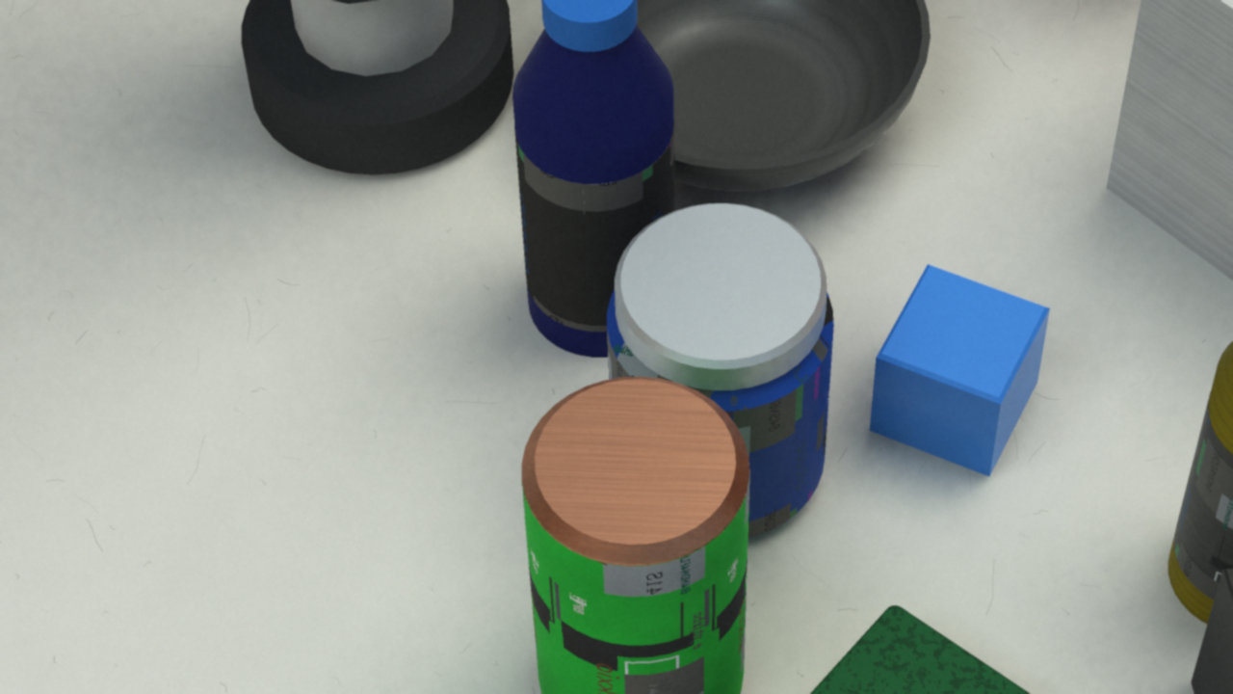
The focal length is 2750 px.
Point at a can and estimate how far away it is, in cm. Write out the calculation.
Pixel: (638, 541)
Edges: (526, 535), (747, 535)
Span in the image = 747 − 526 = 221 px
Actual span ≈ 6.4 cm
Depth = focal length × actual span / span in the image = 2750 × 6.4 / 221 = 79.6 cm
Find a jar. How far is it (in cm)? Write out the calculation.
Pixel: (735, 336)
Edges: (607, 361), (829, 376)
Span in the image = √((829 − 607)² + (376 − 361)²) = 223 px
Actual span ≈ 7.1 cm
Depth = focal length × actual span / span in the image = 2750 × 7.1 / 223 = 87.6 cm
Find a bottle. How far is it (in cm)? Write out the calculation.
Pixel: (589, 161)
Edges: (518, 179), (673, 177)
Span in the image = √((673 − 518)² + (179 − 177)²) = 155 px
Actual span ≈ 5.1 cm
Depth = focal length × actual span / span in the image = 2750 × 5.1 / 155 = 90.5 cm
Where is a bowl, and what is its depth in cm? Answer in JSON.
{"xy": [783, 83], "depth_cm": 103.8}
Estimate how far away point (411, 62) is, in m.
1.004
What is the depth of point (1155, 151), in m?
0.973
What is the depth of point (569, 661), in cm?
83.1
